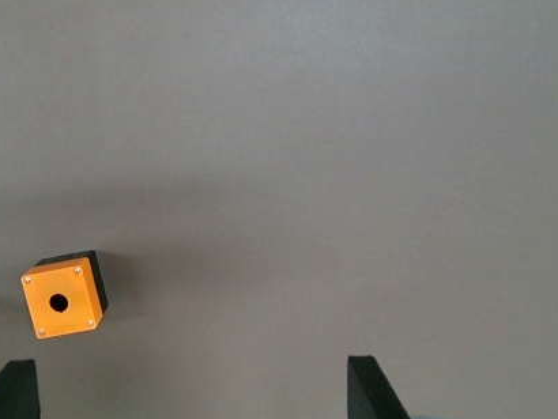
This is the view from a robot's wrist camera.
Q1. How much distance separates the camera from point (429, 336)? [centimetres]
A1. 69.7 cm.

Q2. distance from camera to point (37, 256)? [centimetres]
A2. 63.0 cm.

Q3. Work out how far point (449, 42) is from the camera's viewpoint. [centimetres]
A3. 61.4 cm.

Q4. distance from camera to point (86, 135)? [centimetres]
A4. 60.2 cm.

